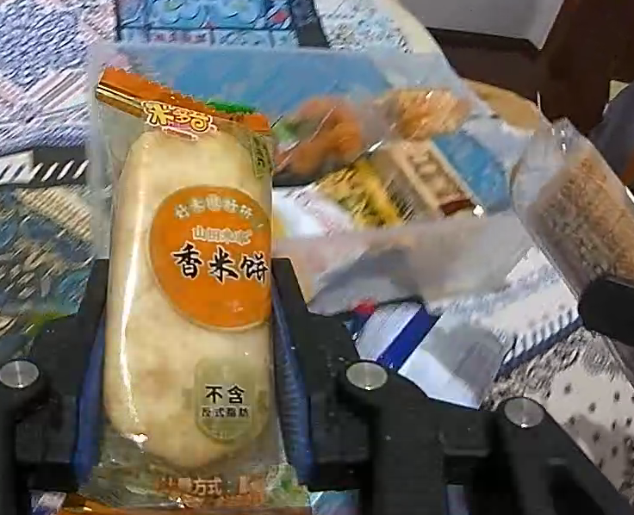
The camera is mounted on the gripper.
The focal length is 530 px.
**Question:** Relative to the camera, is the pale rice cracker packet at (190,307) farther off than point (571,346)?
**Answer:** no

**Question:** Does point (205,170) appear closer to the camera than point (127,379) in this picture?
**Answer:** no

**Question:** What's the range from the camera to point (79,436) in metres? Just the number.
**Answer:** 0.071

